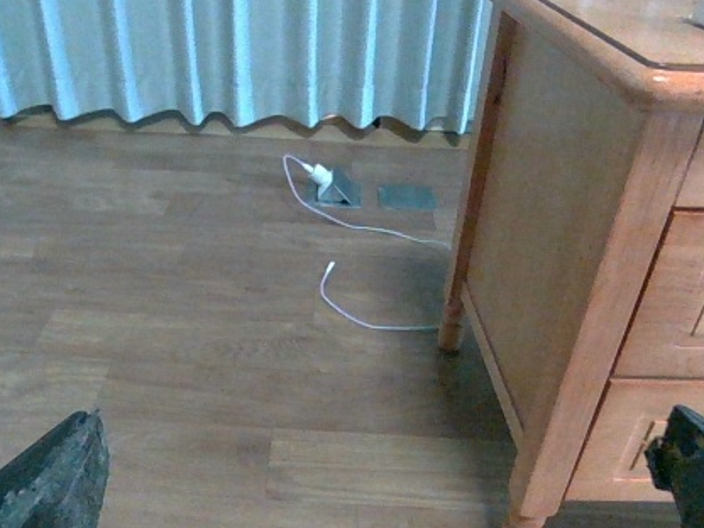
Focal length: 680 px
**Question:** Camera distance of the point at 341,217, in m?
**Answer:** 1.384m from the camera.

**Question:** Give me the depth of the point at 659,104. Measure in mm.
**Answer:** The depth is 422mm.

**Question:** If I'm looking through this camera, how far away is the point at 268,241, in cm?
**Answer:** About 128.2cm.

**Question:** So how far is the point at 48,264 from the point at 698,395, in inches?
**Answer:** ~39.9in

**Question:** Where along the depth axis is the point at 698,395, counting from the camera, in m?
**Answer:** I'd say 0.567m.

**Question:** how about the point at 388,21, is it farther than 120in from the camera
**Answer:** no

